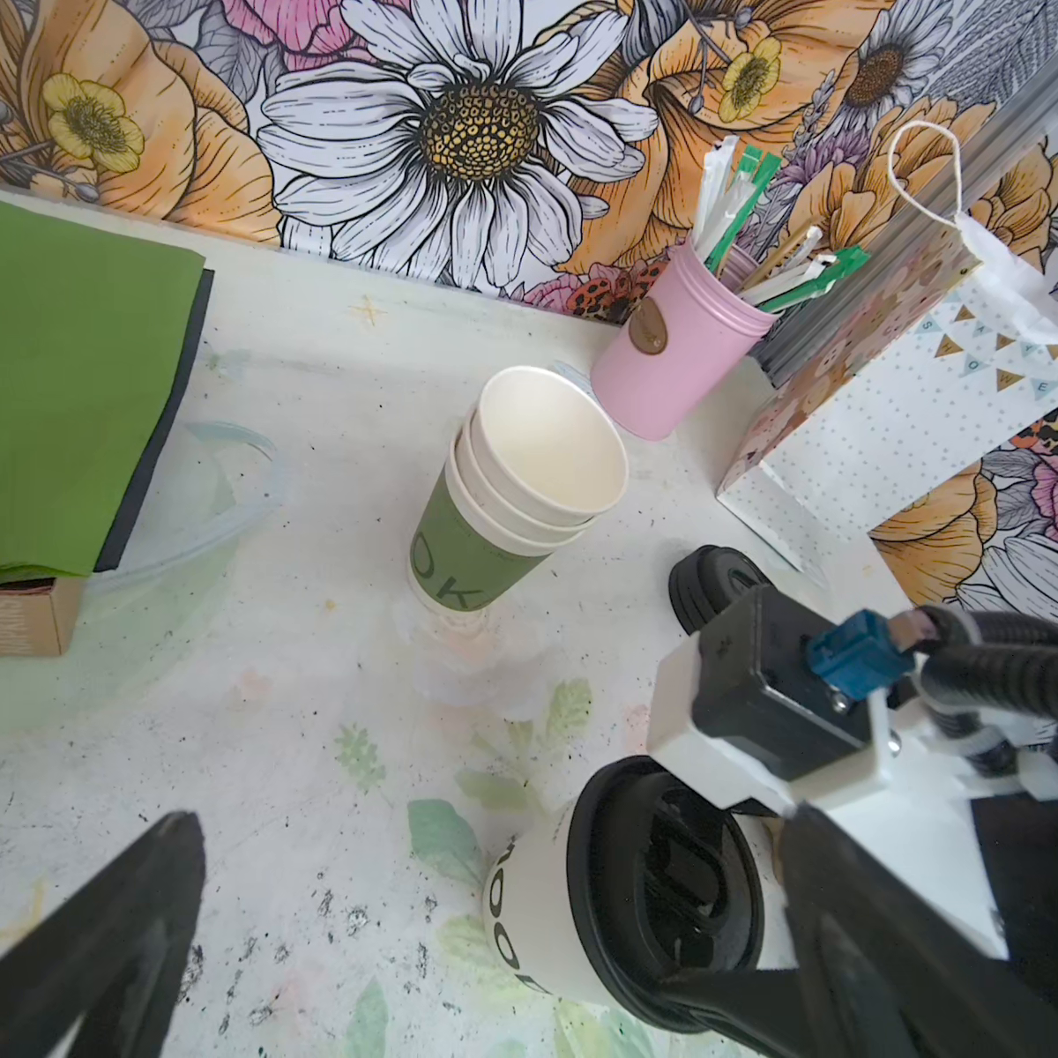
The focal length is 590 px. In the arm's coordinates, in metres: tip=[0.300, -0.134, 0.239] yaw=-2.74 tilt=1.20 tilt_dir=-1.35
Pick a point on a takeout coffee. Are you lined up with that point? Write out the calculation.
Takeout coffee: at (527, 901)
Where the gripper would land, going straight down: (259, 972)
Error right in the image ≈ 0.095 m
Error up in the image ≈ 0.021 m
Image right, in the arm's axes = (cos(yaw), sin(yaw)) = (cos(-2.74), sin(-2.74)) = (-0.920, -0.391)
Image up, in the arm's axes = (-sin(yaw), cos(yaw)) = (0.391, -0.920)
Move = error right × image right + error up × image up = 0.095 × (-0.920, -0.391) + 0.021 × (0.391, -0.920) = (-0.079, -0.056) m
Goal = tip + move = (0.300, -0.134) + (-0.079, -0.056) = (0.221, -0.190) m
Length of the move = √((-0.079)² + (-0.056)²) = 0.097 m
Lined up (within 0.02 m)? 0.097 ≥ 0.02, so no
